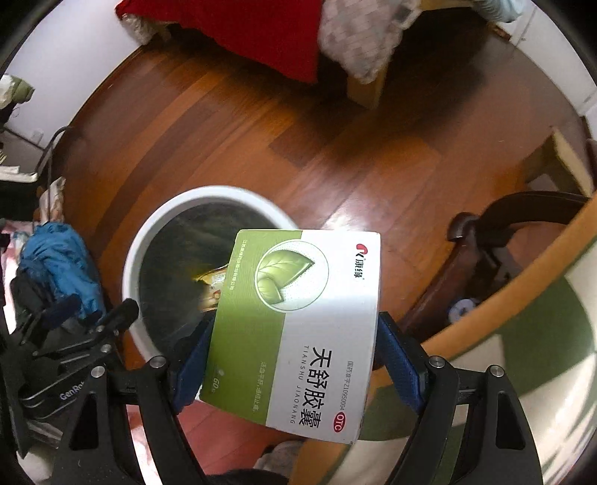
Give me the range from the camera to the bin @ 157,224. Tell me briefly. Approximately 24.5cm.
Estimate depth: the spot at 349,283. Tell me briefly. Roughly 8.8cm from the viewpoint.
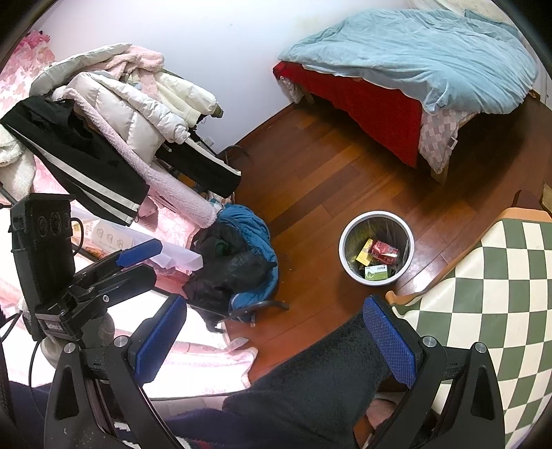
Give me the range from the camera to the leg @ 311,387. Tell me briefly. Approximately 31.2cm.
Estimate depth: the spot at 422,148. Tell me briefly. Roughly 69.8cm from the viewpoint.
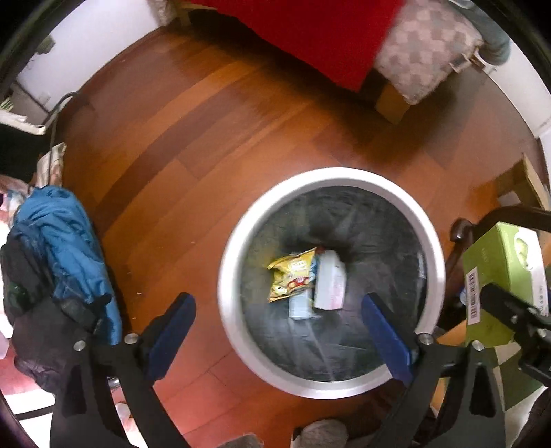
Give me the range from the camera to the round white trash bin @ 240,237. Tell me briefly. Approximately 19.5cm.
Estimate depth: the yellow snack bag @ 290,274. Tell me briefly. Roughly 33.3cm from the viewpoint.
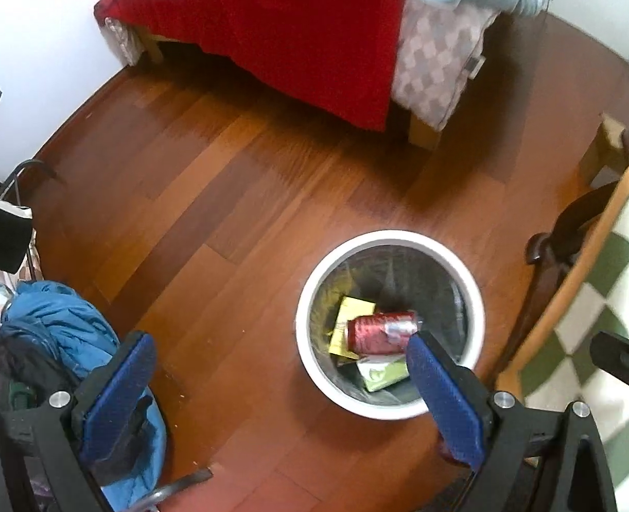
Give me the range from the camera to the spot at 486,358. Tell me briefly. Approximately 59.8cm.
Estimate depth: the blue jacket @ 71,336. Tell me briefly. Roughly 50.7cm from the viewpoint.
